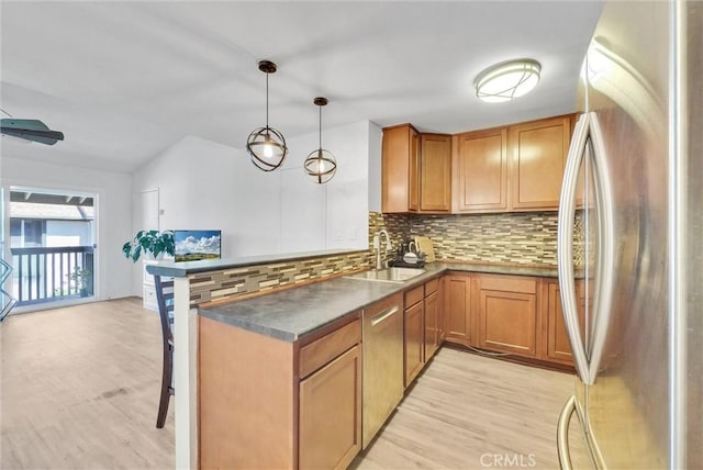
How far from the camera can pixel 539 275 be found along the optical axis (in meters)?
2.52

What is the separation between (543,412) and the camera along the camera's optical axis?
1957 mm

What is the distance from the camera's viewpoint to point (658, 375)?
418 mm

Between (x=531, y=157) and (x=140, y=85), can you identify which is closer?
(x=140, y=85)

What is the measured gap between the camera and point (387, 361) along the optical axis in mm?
1767

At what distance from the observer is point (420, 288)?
2297mm

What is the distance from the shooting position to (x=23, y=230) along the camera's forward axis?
4641 mm

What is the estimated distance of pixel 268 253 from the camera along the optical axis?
3807 mm

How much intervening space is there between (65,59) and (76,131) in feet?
9.33

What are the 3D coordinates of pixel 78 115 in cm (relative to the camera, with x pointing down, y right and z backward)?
(-158, -361, -376)

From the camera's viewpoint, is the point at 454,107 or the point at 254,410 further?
the point at 454,107

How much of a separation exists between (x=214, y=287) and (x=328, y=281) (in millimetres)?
866

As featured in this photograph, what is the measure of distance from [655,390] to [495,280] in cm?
247

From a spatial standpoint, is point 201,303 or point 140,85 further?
point 140,85

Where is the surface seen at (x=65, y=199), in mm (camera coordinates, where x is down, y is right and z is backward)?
(-633, -5076, -5043)

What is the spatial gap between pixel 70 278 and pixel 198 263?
5611mm

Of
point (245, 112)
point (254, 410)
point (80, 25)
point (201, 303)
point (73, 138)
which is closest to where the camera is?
point (254, 410)

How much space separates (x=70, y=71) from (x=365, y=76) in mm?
2208

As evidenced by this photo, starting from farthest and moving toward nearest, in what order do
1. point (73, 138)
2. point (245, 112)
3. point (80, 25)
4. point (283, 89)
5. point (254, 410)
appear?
point (73, 138) → point (245, 112) → point (283, 89) → point (80, 25) → point (254, 410)

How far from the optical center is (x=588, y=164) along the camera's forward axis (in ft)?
2.56

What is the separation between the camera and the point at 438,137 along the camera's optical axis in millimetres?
3205

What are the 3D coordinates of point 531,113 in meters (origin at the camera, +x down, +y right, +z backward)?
(-1.14, 1.68, -2.66)

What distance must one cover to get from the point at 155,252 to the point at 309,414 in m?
4.51
